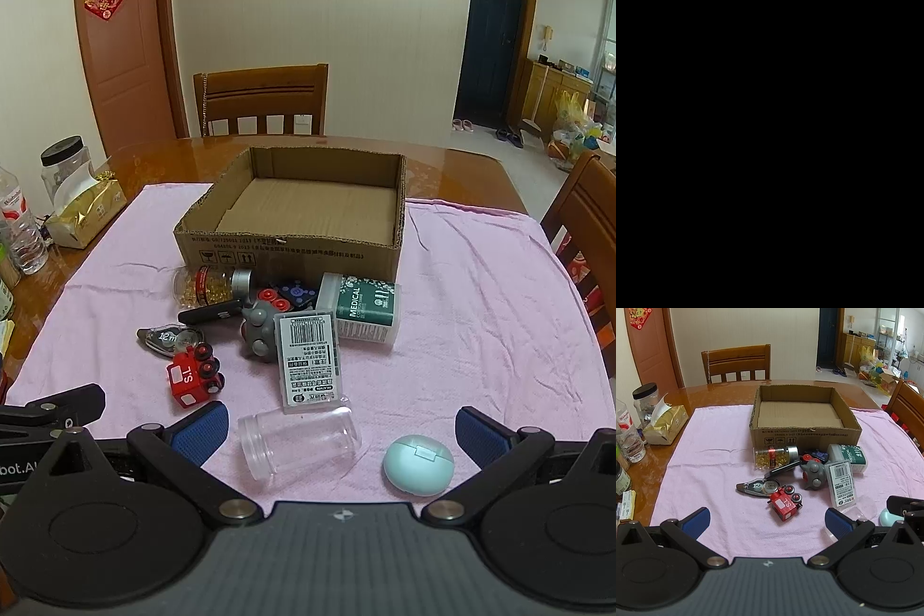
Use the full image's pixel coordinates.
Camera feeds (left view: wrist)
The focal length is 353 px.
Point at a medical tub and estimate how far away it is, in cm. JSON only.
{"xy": [363, 308], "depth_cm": 33.5}
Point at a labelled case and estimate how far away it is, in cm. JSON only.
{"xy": [308, 363], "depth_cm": 30.6}
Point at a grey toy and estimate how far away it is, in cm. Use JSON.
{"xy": [258, 331], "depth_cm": 31.9}
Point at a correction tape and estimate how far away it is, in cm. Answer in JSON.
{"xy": [167, 337], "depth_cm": 34.1}
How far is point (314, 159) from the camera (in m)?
0.511
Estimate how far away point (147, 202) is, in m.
0.528
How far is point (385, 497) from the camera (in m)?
0.263
